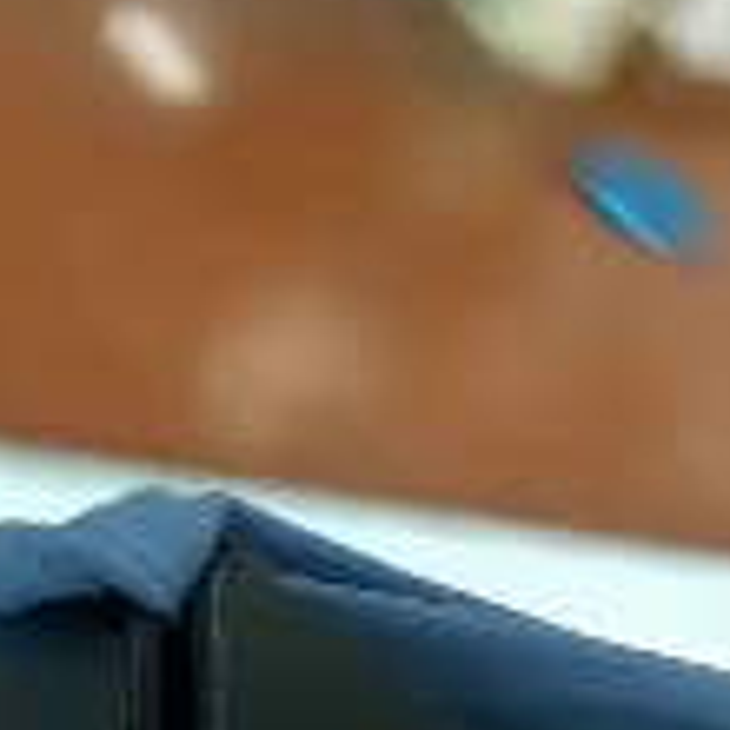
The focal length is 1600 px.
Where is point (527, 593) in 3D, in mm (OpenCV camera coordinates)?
(90, 127, 901)

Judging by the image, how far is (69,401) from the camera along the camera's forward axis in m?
0.88

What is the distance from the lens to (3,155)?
102.7 cm

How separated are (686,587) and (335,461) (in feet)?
0.71

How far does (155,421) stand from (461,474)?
0.610 feet

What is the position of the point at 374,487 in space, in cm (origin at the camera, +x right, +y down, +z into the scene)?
(0.5, 7.0, 92.0)

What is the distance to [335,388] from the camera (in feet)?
3.19

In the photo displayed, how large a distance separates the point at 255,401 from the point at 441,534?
0.435 ft

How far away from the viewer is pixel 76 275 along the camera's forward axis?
3.165 ft

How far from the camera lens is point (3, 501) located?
81.3 centimetres

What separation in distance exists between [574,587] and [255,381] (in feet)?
0.71

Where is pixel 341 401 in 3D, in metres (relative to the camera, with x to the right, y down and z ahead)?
(-0.014, 0.022, 0.964)

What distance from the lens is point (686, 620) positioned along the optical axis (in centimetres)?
93.3

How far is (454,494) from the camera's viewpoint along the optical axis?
0.94 metres

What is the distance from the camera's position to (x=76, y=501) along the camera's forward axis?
83.0cm

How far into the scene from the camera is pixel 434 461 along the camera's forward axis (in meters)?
0.95
